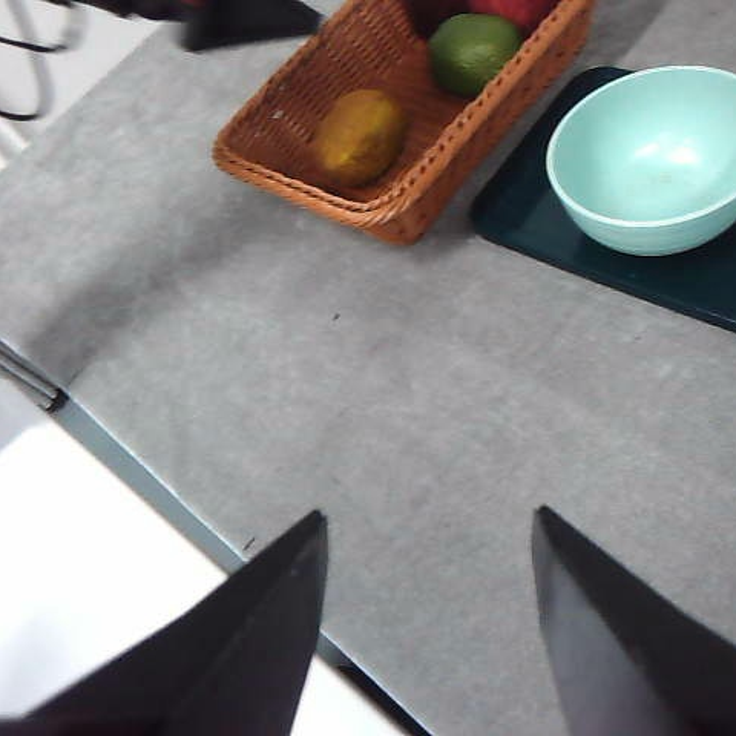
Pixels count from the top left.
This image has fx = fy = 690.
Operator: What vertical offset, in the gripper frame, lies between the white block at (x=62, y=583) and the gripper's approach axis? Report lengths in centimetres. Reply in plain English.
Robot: In the gripper's frame, the white block at (x=62, y=583) sits relative to its pointing line, up or down, at 20.7 cm down.
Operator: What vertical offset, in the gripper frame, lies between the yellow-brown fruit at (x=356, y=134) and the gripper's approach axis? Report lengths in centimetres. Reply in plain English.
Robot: In the gripper's frame, the yellow-brown fruit at (x=356, y=134) sits relative to its pointing line, up or down, at 4.8 cm up.
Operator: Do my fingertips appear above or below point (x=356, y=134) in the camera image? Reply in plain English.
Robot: The fingertips appear below point (x=356, y=134) in the camera image.
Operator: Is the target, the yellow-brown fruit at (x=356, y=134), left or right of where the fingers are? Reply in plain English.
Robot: In the photo, the yellow-brown fruit at (x=356, y=134) is found to the left of the gripper.
